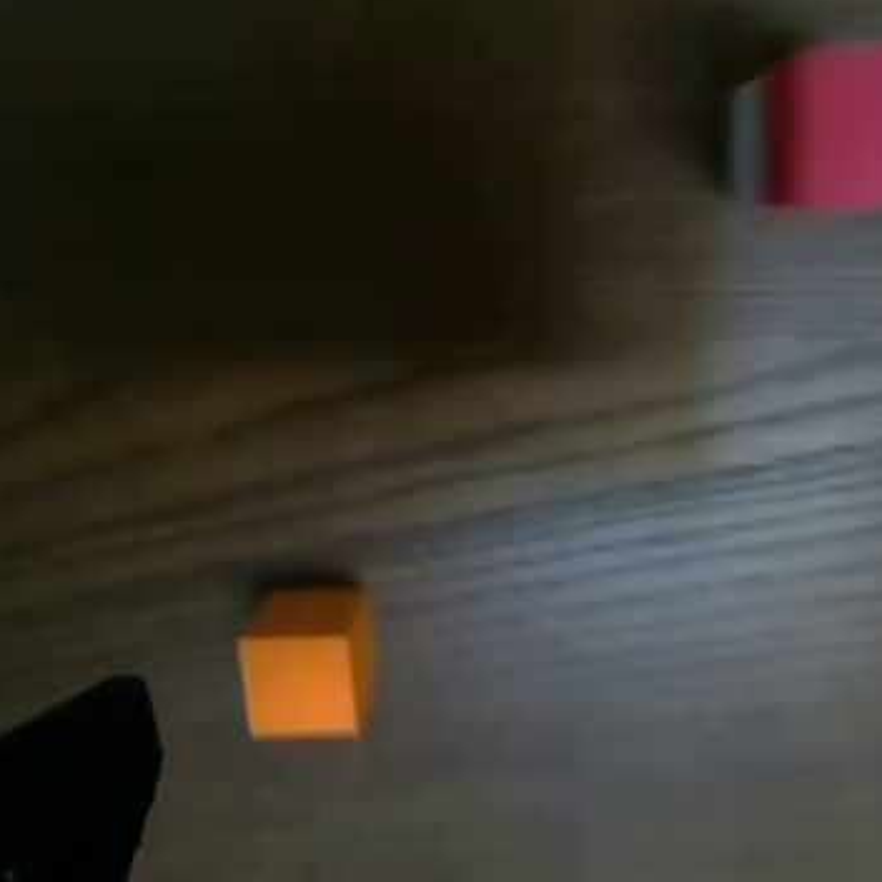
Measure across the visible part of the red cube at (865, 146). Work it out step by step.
Real size ~ 2.6 cm
Endpoints: (861, 43), (868, 206)
Apparent size = sqrt((868 - 861)**2 + (206 - 43)**2) = 163 px
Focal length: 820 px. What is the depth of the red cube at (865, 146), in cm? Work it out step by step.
Distance = focal length * real size / apparent size = 820 * 2.6 / 163 = 13.1 cm
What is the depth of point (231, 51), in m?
0.175
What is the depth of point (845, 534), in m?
0.205
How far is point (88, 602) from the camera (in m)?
0.205
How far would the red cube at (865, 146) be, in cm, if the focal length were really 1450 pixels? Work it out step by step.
Distance = focal length * real size / apparent size = 1450 * 2.6 / 163 = 23.1 cm
